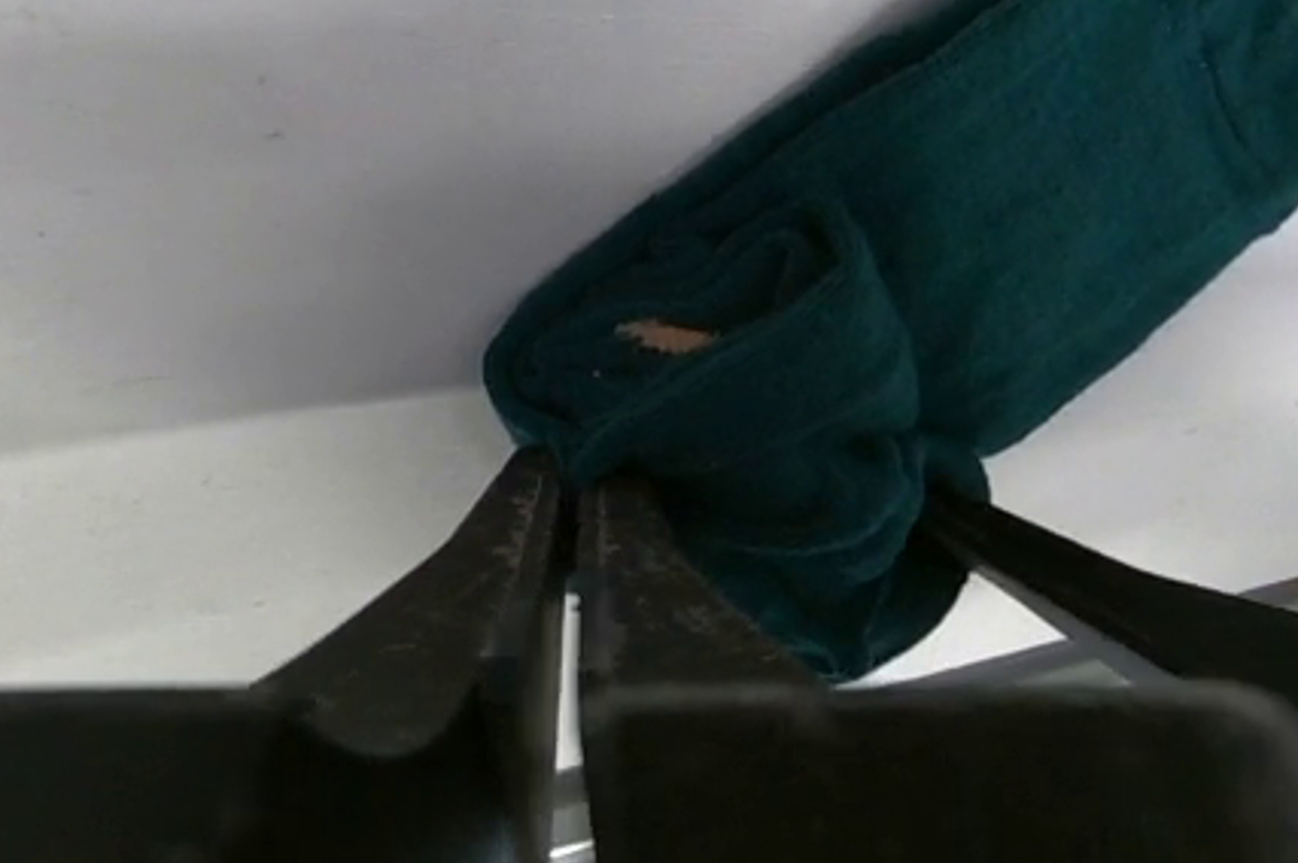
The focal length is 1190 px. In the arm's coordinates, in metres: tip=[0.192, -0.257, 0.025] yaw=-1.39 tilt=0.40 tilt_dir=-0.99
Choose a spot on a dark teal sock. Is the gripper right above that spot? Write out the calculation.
Dark teal sock: pixel (956, 229)
Where the gripper would land: (531, 383)
Gap right in the picture ≈ 0.055 m
Gap up in the picture ≈ 0.018 m
Picture right, in the arm's axes = (cos(yaw), sin(yaw)) = (cos(-1.39), sin(-1.39)) = (0.180, -0.984)
Picture up, in the arm's axes = (-sin(yaw), cos(yaw)) = (0.984, 0.180)
Move = gap right × picture right + gap up × picture up = 0.055 × (0.180, -0.984) + 0.018 × (0.984, 0.180) = (0.028, -0.051) m
Goal = tip + move = (0.192, -0.257) + (0.028, -0.051) = (0.220, -0.308) m
Distance to move = √(0.028² + (-0.051)²) = 0.058 m
Lined up (within 0.02 m)? 0.058 ≥ 0.02, so no
